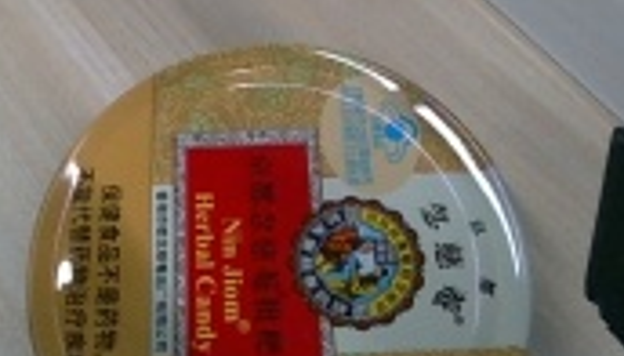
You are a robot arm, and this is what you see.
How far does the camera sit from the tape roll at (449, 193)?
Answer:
I don't see any tape roll in this image.
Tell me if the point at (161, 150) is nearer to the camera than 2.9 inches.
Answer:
No.
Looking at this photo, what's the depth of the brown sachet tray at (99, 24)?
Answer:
No brown sachet tray in view, so I can't say.
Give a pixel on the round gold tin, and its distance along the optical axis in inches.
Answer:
(281, 274), 4 inches
